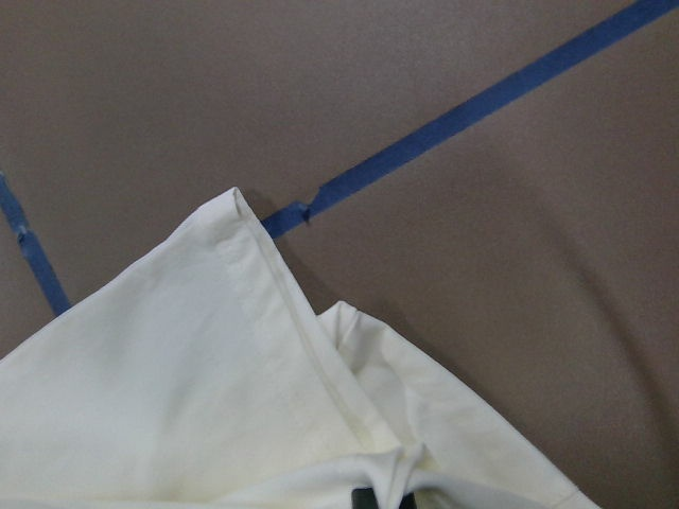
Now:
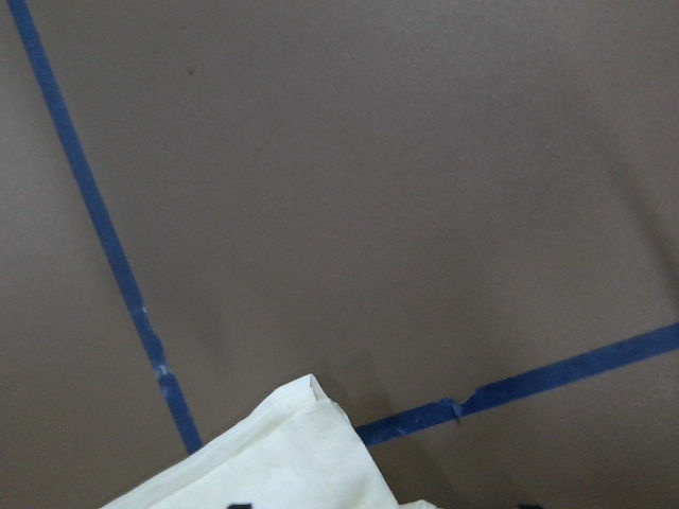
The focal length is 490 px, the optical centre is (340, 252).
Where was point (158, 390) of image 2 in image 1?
[18, 250]
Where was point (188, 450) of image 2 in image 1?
[55, 313]
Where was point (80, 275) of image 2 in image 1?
out of view
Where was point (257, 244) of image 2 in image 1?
[103, 87]
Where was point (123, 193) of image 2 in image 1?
out of view
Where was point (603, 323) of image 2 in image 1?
[425, 101]
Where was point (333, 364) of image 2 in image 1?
[186, 190]
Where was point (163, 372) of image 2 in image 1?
[23, 232]
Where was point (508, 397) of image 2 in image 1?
[350, 188]
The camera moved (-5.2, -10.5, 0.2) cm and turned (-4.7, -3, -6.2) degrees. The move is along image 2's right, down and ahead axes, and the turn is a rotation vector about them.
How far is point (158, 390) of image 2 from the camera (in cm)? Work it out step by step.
Same point in image 1: (18, 250)
Lens distortion: small
Without the rotation = (18, 250) rotated by (4.7, 3, 6.2) degrees = (56, 178)
Disparity in y = 178 - 390 = -212 px
Pixels from centre = 178 - 252 = -74 px
Depth = (focal length * move down - pixels from centre * move ahead) / disparity = (490 * (-10.5) - (-74) * 0.2) / (-212) = (-5145 - (-14.8)) / (-212) = -5130.2 / (-212) = 24.2 cm
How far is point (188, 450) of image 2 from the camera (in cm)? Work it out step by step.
Same point in image 1: (55, 313)
Lens distortion: small
Without the rotation = (55, 313) rotated by (4.7, 3, 6.2) degrees = (87, 243)
Disparity in y = 243 - 450 = -207 px
Pixels from centre = 243 - 252 = -9 px
Depth = (focal length * move down - pixels from centre * move ahead) / disparity = (490 * (-10.5) - (-9) * 0.2) / (-207) = (-5145 - (-1.8)) / (-207) = -5143.2 / (-207) = 24.8 cm
